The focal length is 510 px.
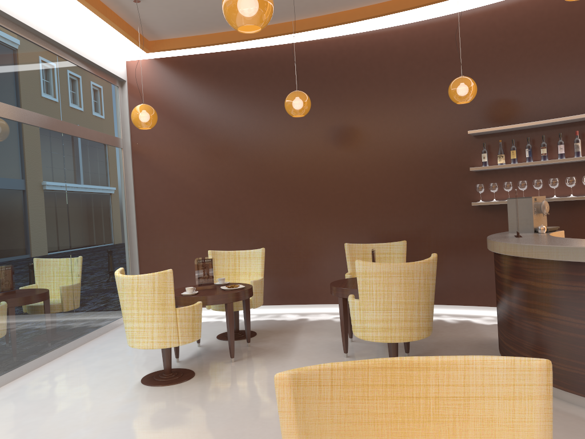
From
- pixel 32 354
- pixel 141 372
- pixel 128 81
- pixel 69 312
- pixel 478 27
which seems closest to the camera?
pixel 141 372

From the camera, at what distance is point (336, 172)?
7.04 metres

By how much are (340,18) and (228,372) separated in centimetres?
466

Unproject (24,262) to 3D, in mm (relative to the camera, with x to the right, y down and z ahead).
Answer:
(-2675, 431, 5063)

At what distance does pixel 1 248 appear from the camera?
4736 millimetres

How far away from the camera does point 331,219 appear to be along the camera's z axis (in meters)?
7.08

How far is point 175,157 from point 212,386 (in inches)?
160

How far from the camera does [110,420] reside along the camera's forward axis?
12.1ft

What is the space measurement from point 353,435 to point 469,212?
540 cm

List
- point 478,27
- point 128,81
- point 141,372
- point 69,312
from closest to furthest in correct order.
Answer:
point 141,372, point 69,312, point 478,27, point 128,81

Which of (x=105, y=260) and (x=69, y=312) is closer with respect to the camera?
(x=69, y=312)

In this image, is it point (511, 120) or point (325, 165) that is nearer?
point (511, 120)

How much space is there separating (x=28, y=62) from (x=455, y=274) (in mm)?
5531

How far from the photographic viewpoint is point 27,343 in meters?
5.03

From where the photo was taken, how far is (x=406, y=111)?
22.0 feet

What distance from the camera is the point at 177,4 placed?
609 centimetres

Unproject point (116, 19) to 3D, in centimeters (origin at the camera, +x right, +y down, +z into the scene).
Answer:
(-217, -246, 625)

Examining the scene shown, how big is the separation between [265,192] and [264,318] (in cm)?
177

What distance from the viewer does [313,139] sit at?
23.3 ft

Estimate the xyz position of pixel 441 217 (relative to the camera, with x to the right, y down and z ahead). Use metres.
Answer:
(1.93, -0.03, 6.56)

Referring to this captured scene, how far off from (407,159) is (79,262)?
433cm

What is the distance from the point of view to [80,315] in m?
6.04
